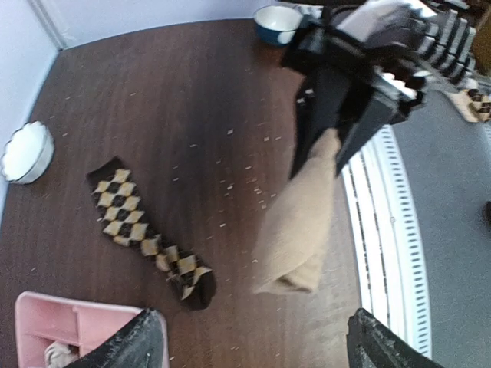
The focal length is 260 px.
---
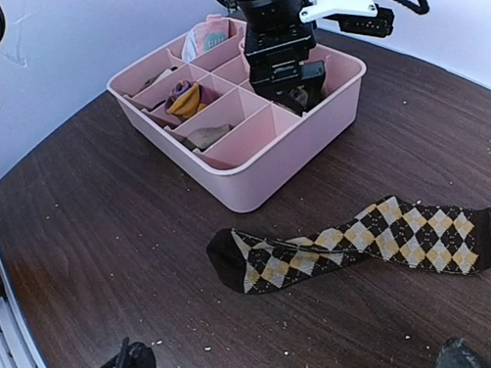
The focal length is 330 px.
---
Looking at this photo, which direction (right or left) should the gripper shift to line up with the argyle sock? right
